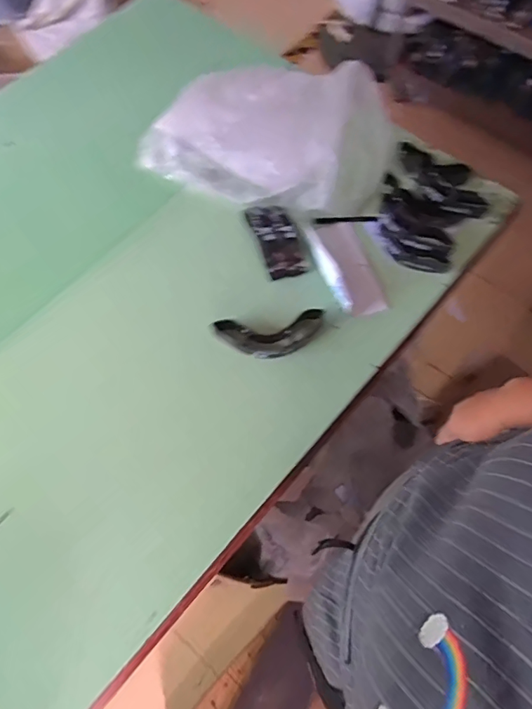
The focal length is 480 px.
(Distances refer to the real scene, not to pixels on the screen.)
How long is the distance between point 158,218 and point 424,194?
510mm

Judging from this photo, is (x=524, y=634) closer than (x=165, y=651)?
Yes

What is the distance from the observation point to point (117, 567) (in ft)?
2.367

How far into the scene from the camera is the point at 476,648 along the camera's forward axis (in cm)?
21.5

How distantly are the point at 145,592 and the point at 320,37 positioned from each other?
7.625 ft

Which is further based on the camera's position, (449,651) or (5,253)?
(5,253)

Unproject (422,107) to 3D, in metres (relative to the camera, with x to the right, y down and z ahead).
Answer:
(0.672, -1.057, 2.065)

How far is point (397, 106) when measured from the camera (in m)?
2.125

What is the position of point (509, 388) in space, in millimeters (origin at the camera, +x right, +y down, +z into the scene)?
(274, 38, 541)

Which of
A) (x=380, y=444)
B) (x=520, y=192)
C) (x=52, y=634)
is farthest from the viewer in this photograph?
(x=520, y=192)

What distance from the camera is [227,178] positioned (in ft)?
3.073

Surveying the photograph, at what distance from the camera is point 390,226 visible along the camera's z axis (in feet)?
2.867

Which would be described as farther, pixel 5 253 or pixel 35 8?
pixel 35 8

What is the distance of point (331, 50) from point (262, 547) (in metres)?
2.096

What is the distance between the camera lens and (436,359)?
160.1 cm

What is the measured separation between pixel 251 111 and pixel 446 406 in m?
1.157

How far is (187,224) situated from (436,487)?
2.434ft

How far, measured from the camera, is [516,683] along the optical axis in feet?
0.642

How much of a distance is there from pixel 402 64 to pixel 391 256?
1.491 metres

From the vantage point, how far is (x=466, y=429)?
0.585 meters

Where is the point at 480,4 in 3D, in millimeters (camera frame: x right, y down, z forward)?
(699, -1141, 1571)

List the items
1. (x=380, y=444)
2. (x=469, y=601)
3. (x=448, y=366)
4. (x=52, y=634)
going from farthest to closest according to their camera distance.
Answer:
(x=448, y=366)
(x=380, y=444)
(x=52, y=634)
(x=469, y=601)

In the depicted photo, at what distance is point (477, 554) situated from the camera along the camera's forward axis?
247mm
